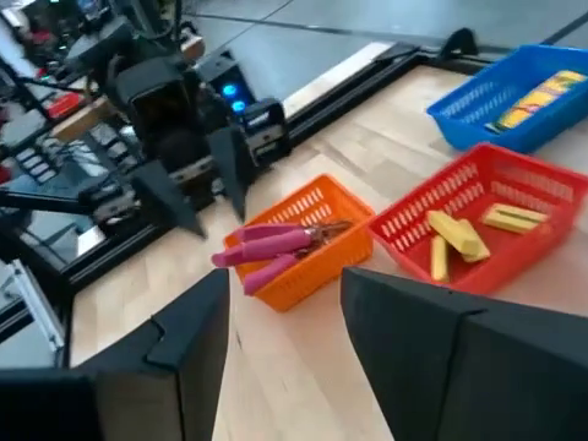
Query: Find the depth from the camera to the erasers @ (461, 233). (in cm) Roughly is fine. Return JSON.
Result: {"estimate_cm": 38}
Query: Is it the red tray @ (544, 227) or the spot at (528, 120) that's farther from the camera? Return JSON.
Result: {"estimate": "spot at (528, 120)"}
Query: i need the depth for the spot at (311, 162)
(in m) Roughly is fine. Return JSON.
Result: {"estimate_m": 0.63}
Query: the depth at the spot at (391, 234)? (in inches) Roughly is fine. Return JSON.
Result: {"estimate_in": 16}
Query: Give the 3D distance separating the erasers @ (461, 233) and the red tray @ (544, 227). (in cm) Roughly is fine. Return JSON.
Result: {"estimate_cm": 7}
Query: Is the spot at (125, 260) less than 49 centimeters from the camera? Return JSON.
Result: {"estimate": false}
